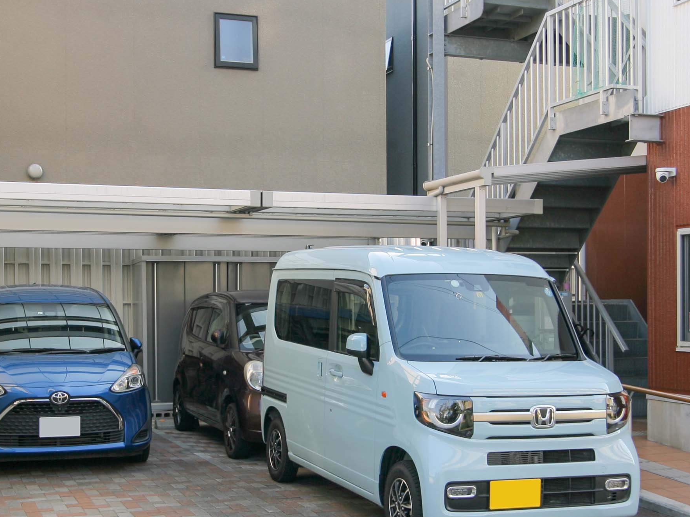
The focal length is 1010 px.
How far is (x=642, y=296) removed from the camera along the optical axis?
16.1 metres

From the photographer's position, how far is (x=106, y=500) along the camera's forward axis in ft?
26.5

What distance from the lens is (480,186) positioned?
31.2 feet

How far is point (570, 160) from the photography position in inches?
453

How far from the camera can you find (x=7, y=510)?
7.69m

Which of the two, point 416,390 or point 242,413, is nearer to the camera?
point 416,390

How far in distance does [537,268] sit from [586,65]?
448 cm

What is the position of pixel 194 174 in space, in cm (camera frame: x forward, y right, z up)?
(1506, -222, 123)

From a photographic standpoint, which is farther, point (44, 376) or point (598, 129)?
point (598, 129)

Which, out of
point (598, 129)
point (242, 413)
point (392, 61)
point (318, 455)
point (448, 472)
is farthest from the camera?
point (392, 61)

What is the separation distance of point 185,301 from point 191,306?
162 centimetres

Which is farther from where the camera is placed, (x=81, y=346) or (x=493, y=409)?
(x=81, y=346)

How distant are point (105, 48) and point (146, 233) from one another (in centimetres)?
463

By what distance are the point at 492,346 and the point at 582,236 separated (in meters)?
6.45

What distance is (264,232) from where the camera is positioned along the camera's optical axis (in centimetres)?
1092

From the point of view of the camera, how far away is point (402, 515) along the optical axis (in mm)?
6632

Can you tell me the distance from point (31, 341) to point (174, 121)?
6.01 metres

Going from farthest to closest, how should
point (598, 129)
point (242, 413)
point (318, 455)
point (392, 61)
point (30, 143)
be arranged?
point (392, 61)
point (30, 143)
point (598, 129)
point (242, 413)
point (318, 455)

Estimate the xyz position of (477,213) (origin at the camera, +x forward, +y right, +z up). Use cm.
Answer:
(957, 125, 42)

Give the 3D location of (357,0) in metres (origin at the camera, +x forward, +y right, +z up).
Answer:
(16.15, 0.20, 4.06)

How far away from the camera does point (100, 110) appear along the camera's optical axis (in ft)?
47.9

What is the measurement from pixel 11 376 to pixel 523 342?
4589mm

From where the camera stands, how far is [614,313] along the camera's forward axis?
48.0 feet
